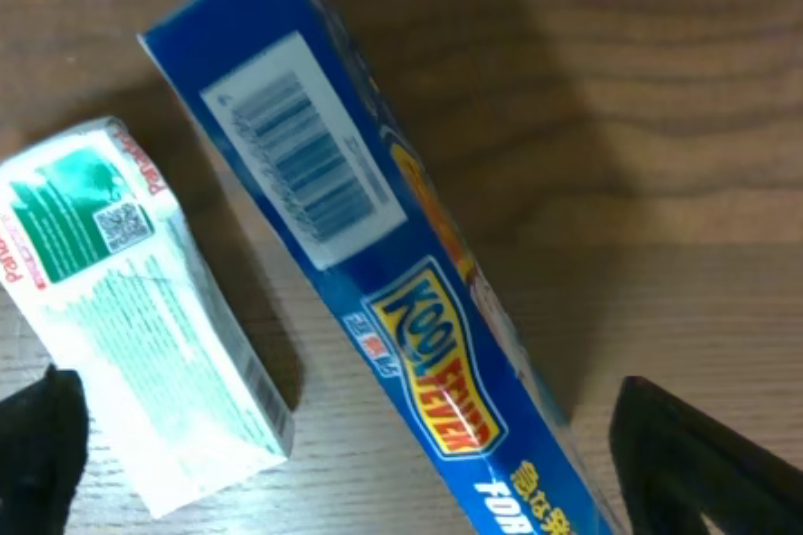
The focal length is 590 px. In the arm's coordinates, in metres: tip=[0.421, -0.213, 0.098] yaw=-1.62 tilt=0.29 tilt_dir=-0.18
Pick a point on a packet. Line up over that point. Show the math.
Packet: at (69, 215)
Spot straight below the gripper: (336, 266)
Gap right in the picture ~ -0.079 m
Gap up in the picture ~ 0.020 m
Picture right, in the arm's axes = (cos(yaw), sin(yaw)) = (cos(-1.62), sin(-1.62)) = (-0.049, -0.999)
Picture up, in the arm's axes = (-sin(yaw), cos(yaw)) = (0.999, -0.049)
Move = gap right * picture right + gap up * picture up = -0.079 * (-0.049, -0.999) + 0.020 * (0.999, -0.049) = (0.024, 0.078) m
New position = tip + move = (0.421, -0.213) + (0.024, 0.078) = (0.445, -0.135) m
Distance to move = sqrt(0.024**2 + 0.078**2) = 0.082 m
Already lined up (within 0.02 m)? 0.082 >= 0.02, so no
